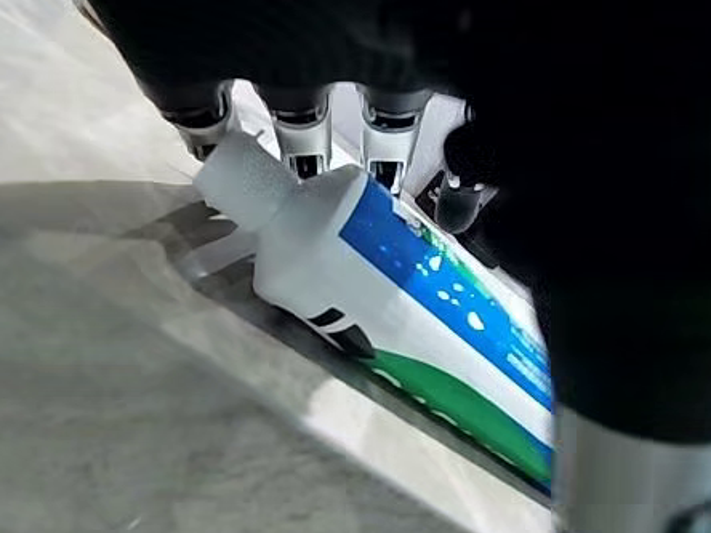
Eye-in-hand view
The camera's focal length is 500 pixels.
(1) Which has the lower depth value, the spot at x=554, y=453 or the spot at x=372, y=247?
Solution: The spot at x=554, y=453.
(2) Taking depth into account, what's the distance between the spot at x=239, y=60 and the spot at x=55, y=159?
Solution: 0.070 m.
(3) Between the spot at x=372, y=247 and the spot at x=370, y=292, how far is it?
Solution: 0.012 m.
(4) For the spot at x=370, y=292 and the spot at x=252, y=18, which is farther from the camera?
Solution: The spot at x=370, y=292.
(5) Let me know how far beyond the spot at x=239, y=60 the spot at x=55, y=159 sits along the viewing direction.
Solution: 0.046 m.
